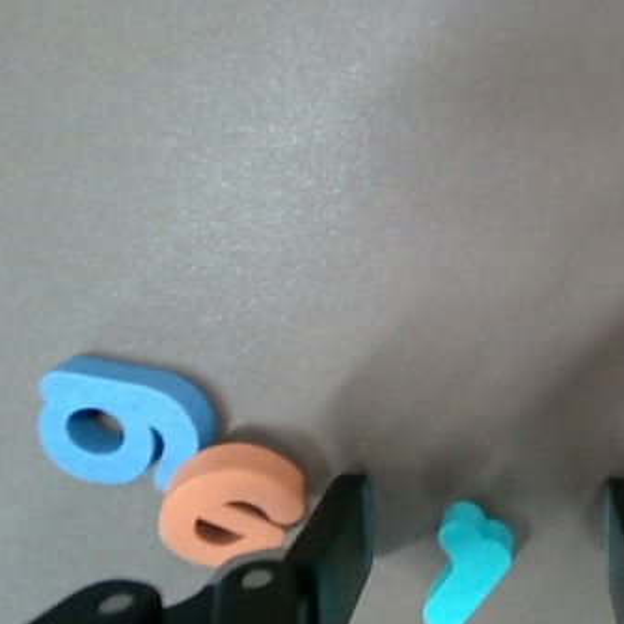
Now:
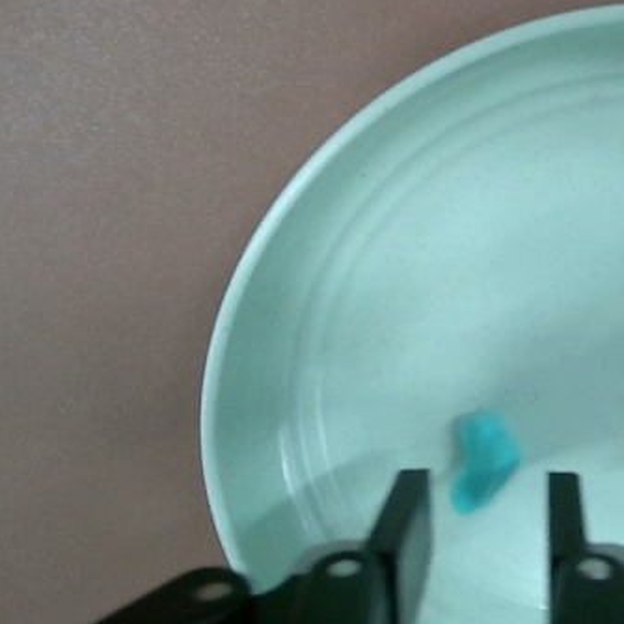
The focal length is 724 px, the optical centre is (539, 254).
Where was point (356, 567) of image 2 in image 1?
on the gripper
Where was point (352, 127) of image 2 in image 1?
out of view
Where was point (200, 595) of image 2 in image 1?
on the gripper
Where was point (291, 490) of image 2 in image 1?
out of view
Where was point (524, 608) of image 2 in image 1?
out of view
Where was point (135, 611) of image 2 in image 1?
on the gripper
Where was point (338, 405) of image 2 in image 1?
out of view
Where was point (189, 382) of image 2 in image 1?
out of view
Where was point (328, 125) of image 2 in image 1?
out of view
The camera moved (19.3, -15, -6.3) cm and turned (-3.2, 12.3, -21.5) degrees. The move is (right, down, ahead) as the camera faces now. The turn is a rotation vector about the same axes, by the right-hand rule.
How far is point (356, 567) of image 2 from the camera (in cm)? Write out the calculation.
Same point in image 1: it moves with the camera, so can't triangulate
Depth: about 11.8 cm
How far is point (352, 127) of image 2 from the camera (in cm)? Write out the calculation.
Same point in image 1: out of view, so can't triangulate
Depth: about 13.7 cm
